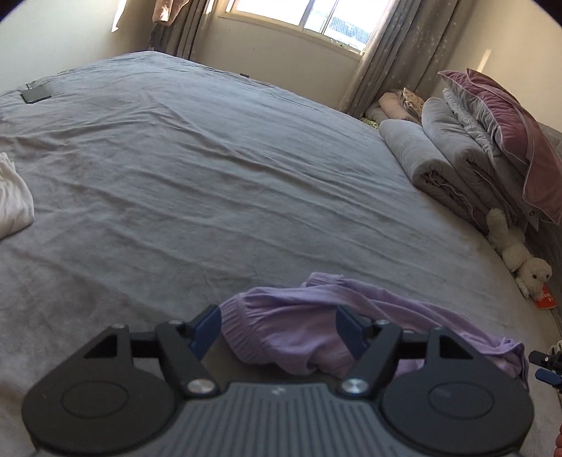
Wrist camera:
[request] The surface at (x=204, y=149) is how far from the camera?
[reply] 40.2 cm
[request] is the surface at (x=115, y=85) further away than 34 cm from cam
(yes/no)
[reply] Yes
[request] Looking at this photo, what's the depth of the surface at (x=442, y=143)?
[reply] 71.7 cm
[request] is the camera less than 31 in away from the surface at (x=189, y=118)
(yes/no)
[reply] Yes
